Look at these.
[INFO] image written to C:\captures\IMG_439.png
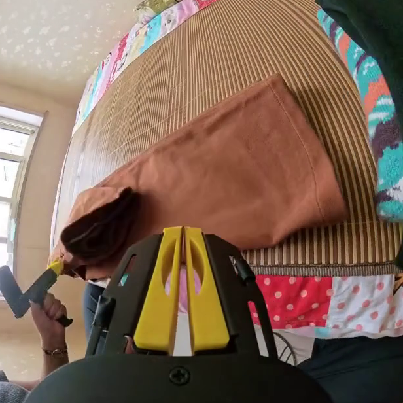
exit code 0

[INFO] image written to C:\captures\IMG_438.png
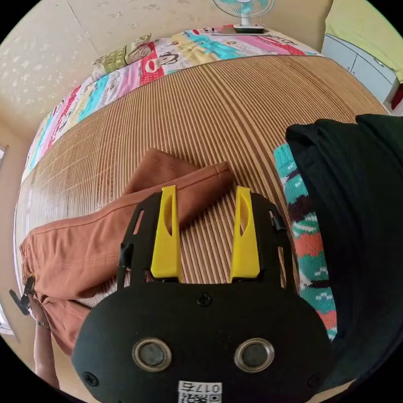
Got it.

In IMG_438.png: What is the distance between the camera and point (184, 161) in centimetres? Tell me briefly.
Depth: 24.2 centimeters.
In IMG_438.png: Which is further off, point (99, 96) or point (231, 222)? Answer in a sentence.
That's point (99, 96).
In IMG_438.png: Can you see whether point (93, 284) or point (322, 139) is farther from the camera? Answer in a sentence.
I'd go with point (93, 284).
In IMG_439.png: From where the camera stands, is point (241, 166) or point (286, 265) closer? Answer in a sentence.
Pretty sure it's point (286, 265).
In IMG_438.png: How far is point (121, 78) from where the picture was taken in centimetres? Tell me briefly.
Maybe 48.3 centimeters.
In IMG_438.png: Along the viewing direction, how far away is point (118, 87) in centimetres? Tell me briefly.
Looks like 44.5 centimeters.
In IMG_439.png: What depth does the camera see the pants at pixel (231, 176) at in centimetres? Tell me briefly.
Estimated at 24.9 centimeters.
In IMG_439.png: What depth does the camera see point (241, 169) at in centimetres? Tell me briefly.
Looks like 24.2 centimeters.
